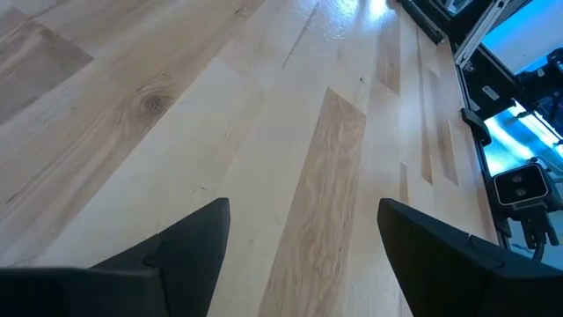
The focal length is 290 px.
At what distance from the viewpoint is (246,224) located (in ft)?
0.49

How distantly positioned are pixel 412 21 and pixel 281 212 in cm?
48.7

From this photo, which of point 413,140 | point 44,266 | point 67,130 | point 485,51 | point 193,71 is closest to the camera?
point 44,266

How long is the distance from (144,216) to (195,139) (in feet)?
0.16

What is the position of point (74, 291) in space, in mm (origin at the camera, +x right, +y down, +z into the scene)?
(-26, 16, 35)

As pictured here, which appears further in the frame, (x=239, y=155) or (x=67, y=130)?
(x=239, y=155)

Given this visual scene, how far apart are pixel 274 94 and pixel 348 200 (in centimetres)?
9.3

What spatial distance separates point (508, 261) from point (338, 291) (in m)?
0.11

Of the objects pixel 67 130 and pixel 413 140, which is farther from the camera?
pixel 413 140

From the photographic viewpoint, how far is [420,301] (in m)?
0.08

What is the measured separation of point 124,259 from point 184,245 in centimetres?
1.3

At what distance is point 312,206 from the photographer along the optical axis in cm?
17.9

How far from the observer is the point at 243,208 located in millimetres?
153

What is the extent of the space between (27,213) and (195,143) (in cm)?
7.5

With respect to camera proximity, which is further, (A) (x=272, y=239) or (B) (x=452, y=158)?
(B) (x=452, y=158)

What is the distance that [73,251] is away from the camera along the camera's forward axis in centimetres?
10.6

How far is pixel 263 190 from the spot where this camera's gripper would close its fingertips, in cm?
5.9

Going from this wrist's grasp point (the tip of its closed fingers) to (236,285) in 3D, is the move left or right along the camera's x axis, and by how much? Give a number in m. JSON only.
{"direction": "left", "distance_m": 0.032}

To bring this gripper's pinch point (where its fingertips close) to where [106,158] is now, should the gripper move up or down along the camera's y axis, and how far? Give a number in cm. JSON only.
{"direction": "up", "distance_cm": 2.1}

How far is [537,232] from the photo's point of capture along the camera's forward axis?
0.904ft

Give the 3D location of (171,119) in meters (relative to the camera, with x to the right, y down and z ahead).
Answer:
(-0.061, -0.023, 0.154)

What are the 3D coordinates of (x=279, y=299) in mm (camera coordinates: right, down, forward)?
(-2, 68, 140)

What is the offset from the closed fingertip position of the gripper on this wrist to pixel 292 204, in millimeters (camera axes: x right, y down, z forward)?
(-5, 7, 61)

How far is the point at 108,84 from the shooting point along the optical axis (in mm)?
144

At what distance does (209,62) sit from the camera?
0.19 meters

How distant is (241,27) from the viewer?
225 mm

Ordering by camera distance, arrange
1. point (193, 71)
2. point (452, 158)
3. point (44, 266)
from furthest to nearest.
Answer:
point (452, 158)
point (193, 71)
point (44, 266)
